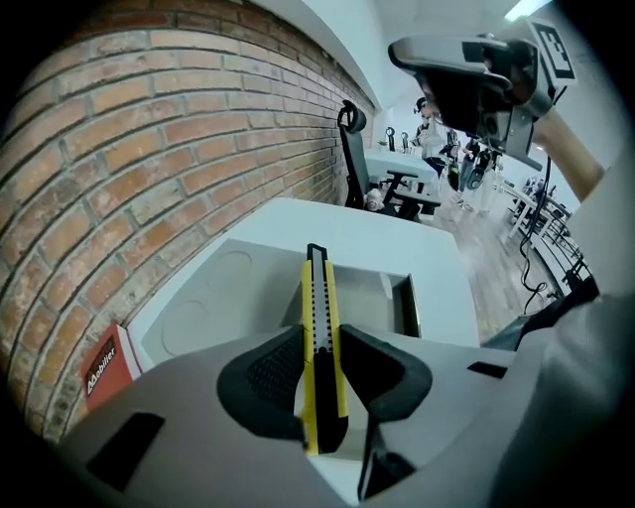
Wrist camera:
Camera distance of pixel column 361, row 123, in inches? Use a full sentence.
The depth of pixel column 361, row 123 is 26.0 inches.
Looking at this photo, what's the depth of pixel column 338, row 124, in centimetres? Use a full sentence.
From where the picture was taken, pixel column 338, row 124 is about 69.2 centimetres away.
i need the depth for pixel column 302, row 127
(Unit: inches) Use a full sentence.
Pixel column 302, row 127 is at a depth of 20.5 inches.
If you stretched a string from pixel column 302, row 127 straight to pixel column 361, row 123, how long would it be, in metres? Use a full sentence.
The direct distance between pixel column 302, row 127 and pixel column 361, row 123 works out to 0.388 metres.
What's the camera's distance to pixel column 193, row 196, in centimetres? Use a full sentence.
The range from the camera to pixel column 193, row 196 is 26.8 centimetres.
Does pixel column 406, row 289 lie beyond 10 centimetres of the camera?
yep
